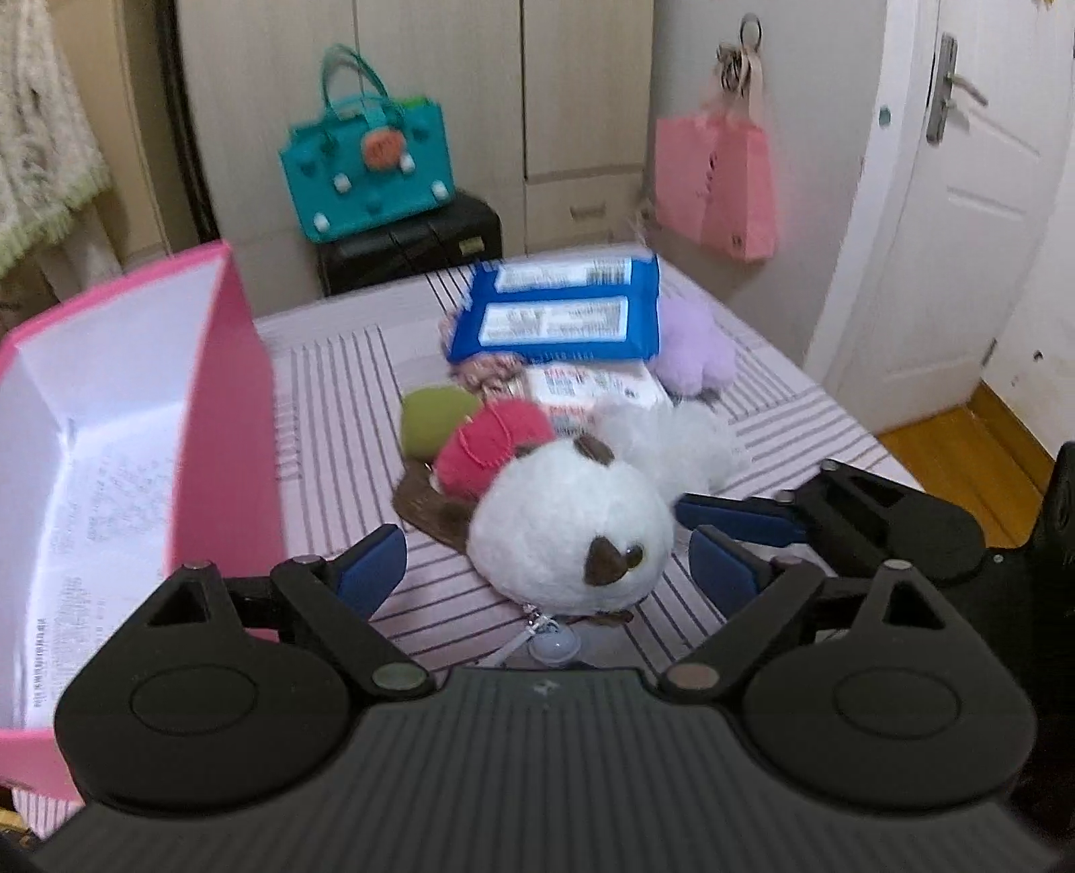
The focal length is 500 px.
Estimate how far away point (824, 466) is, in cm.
19.0
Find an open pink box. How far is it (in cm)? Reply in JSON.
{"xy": [222, 430], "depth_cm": 18.1}
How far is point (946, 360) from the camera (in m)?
1.052
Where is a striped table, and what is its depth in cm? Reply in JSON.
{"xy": [336, 397], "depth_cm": 31.9}
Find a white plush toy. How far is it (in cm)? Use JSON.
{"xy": [572, 531], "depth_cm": 16.7}
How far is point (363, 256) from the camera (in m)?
0.821
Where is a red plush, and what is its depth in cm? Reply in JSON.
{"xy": [498, 444], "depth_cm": 24.0}
